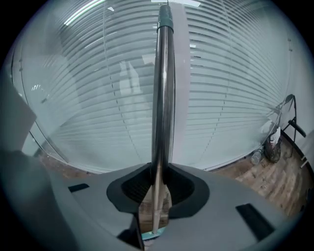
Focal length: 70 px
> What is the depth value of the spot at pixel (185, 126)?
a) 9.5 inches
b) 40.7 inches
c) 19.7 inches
a
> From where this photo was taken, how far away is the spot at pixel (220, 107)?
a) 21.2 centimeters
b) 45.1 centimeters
a
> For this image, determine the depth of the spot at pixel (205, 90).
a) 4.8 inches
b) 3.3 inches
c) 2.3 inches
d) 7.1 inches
d
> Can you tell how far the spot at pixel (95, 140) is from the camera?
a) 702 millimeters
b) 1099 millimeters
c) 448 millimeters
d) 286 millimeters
d
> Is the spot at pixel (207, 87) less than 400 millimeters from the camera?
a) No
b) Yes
b
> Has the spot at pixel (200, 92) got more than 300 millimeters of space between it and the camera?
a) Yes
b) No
b
